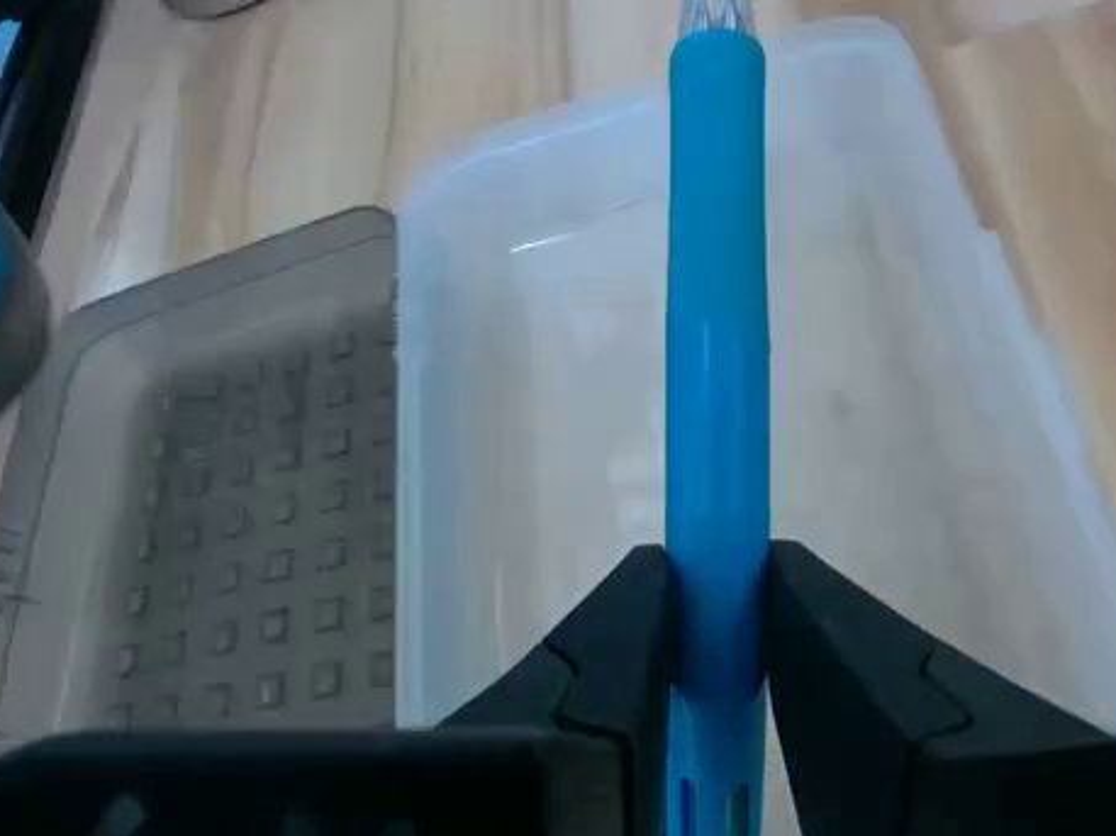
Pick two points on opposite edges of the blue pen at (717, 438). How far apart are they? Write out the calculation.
Actual size ≈ 1.2 cm
Edges: (668, 438), (768, 439)
Size in the image = √((768 - 668)² + (439 - 438)²) = 100 px
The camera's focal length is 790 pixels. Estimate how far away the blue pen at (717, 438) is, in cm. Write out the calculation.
Depth = focal length · actual size / size in the image = 790 · 1.2 / 100 = 9.5 cm
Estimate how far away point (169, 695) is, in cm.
21.1
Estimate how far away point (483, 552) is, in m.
0.191
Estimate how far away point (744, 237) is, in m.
0.099
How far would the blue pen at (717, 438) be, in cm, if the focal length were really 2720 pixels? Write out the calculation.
Depth = focal length · actual size / size in the image = 2720 · 1.2 / 100 = 32.6 cm
